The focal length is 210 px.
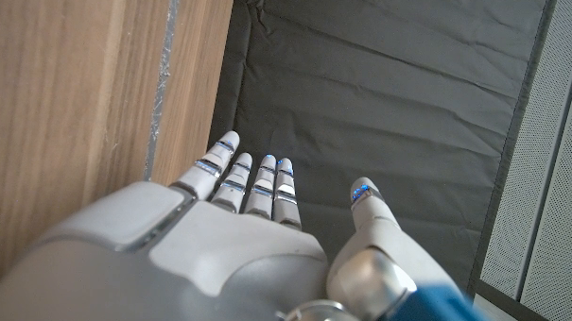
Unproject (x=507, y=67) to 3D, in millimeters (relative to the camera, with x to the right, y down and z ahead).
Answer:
(603, -234, 569)

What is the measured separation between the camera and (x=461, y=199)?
1.900 ft

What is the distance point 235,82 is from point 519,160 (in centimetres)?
156.5

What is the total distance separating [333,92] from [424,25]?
28.6cm

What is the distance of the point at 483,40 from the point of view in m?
0.555

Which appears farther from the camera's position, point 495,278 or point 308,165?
point 495,278

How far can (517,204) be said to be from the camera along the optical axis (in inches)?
43.96

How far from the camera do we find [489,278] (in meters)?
1.170

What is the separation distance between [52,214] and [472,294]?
2.954 feet

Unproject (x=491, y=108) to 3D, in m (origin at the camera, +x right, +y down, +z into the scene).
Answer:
(0.563, -0.133, 0.572)

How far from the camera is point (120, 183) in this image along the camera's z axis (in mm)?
198

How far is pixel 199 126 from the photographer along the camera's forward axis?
401mm

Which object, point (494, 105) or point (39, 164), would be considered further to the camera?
point (494, 105)

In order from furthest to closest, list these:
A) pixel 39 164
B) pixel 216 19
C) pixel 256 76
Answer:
pixel 256 76 > pixel 216 19 > pixel 39 164

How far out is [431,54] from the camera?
0.540 meters

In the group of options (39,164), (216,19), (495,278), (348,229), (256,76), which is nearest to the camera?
(39,164)

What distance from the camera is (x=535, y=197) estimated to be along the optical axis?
1051 mm

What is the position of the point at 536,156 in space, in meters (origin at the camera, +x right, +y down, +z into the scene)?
(1.308, -0.020, 1.081)

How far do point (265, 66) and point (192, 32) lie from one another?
22.0 cm

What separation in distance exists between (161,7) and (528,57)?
2.882ft

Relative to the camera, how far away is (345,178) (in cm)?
53.1

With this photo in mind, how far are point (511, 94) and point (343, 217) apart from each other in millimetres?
567

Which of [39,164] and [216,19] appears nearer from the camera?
[39,164]
